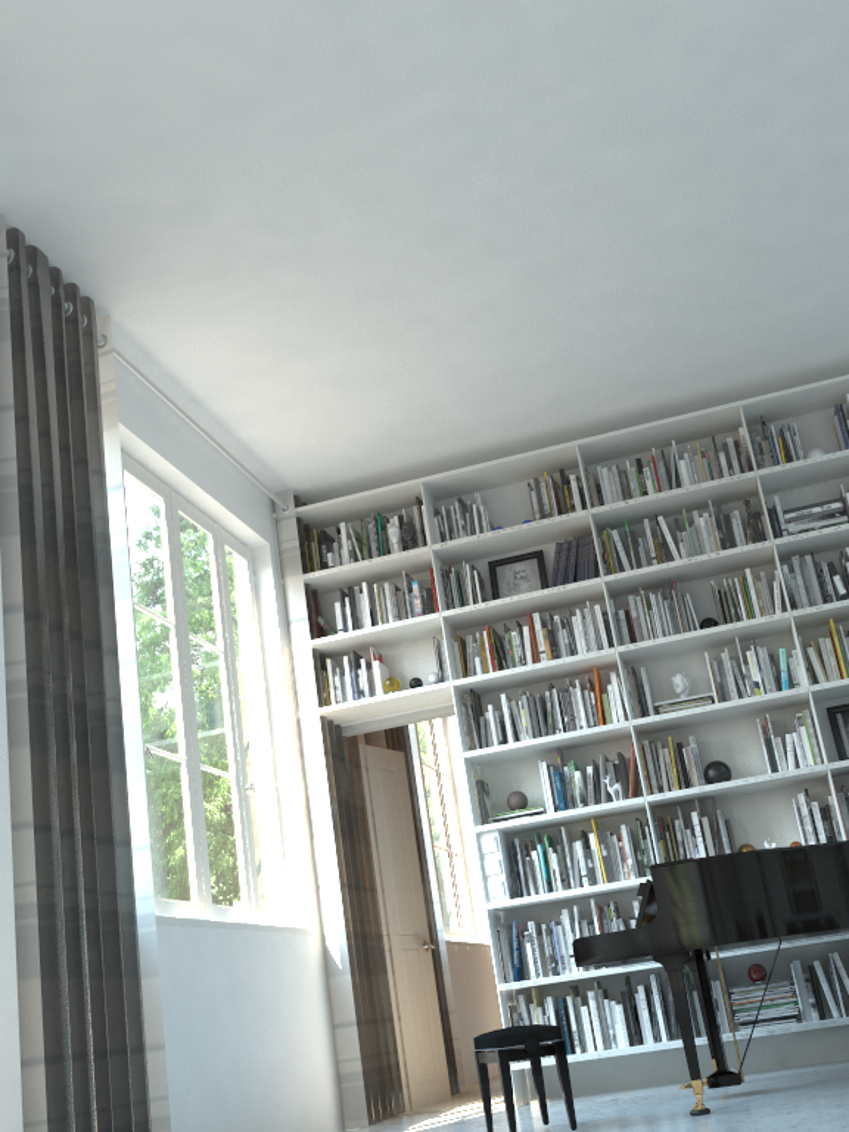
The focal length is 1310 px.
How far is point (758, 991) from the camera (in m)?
5.973
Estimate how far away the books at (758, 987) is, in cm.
598.9
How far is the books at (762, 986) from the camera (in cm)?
598.9
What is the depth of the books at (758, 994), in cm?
597.1
